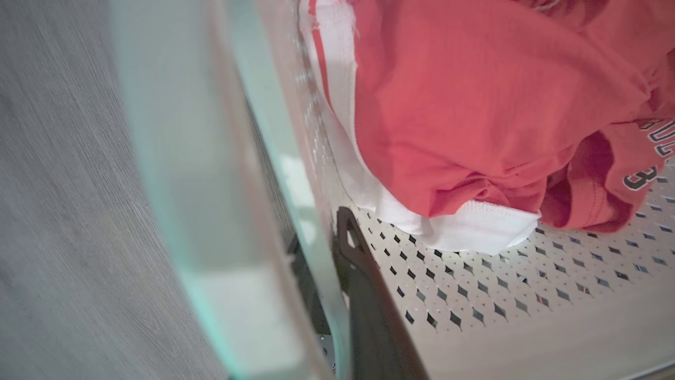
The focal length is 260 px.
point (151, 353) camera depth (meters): 0.46
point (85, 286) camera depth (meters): 0.40
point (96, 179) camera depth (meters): 0.36
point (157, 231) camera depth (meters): 0.39
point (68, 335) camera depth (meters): 0.43
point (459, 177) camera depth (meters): 0.16
